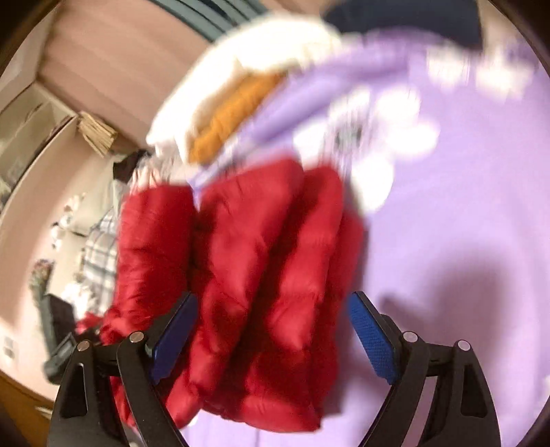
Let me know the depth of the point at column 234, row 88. The distance from the camera to the point at column 234, row 88 is 14.7 in.
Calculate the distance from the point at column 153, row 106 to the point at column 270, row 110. The distance separating the point at column 153, row 106 and the point at column 270, row 110 is roughly 51.1 in.
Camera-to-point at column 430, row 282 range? The camera is separated from the point at column 430, row 282 by 4.3 in.
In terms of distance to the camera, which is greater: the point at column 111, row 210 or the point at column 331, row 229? Comparing how far the point at column 111, row 210 and the point at column 331, row 229 are from the camera, the farther is the point at column 111, row 210.
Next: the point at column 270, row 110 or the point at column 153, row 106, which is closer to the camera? From the camera's viewpoint, the closer of the point at column 270, row 110 and the point at column 153, row 106 is the point at column 270, row 110.
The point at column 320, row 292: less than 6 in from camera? Yes.
